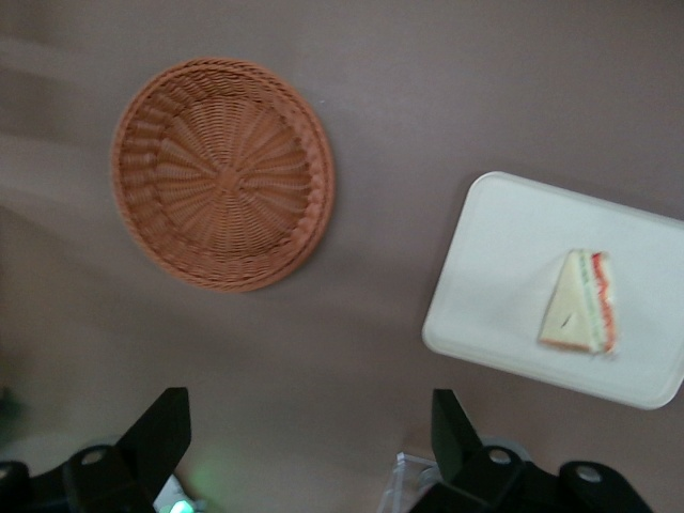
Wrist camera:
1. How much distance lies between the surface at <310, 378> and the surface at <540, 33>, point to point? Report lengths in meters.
about 0.567 m
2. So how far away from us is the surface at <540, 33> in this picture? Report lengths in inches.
about 20.2 in
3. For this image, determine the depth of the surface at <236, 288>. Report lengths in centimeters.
about 55.7 cm
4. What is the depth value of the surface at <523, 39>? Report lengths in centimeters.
about 51.5 cm
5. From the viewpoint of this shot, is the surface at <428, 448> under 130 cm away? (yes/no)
yes
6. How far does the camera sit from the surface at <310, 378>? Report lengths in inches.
about 25.3 in
